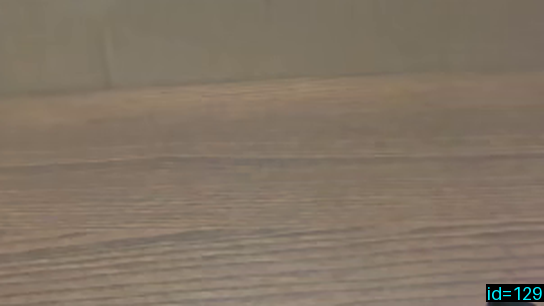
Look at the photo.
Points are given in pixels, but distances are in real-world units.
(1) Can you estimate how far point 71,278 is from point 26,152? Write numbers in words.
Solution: Nineteen centimetres
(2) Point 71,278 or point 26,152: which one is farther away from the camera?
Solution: Point 26,152
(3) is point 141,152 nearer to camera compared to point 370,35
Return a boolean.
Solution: True
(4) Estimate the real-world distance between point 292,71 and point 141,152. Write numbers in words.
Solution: Twenty centimetres
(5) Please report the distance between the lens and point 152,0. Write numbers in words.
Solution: Fifty-eight centimetres
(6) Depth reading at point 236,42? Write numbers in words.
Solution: Sixty centimetres
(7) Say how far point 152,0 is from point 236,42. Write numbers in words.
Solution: Ten centimetres
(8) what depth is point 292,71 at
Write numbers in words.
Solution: Sixty-two centimetres
